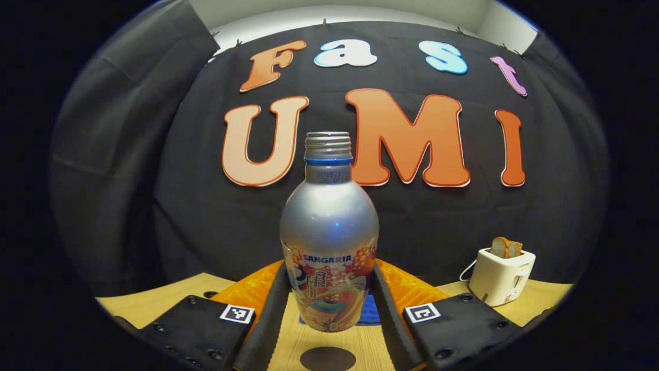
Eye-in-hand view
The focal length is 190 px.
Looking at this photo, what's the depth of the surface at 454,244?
21.6 cm
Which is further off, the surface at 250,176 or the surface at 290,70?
the surface at 290,70
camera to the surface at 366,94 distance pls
25.5 cm
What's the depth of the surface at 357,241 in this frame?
9.4 cm
